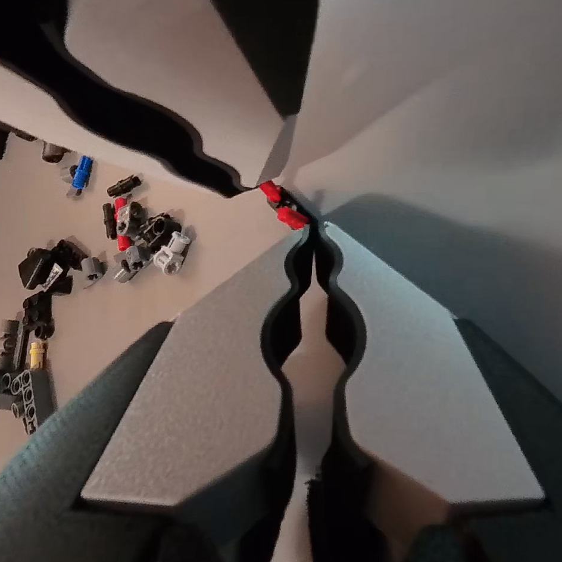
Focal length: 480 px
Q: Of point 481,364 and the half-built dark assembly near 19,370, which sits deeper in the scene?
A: half-built dark assembly near 19,370
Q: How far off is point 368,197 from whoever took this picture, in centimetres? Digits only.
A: 15
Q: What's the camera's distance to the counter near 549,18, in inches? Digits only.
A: 5
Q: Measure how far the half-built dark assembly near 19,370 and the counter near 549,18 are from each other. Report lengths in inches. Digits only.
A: 10
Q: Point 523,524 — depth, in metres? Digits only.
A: 0.06
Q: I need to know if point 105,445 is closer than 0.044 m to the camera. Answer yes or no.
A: no
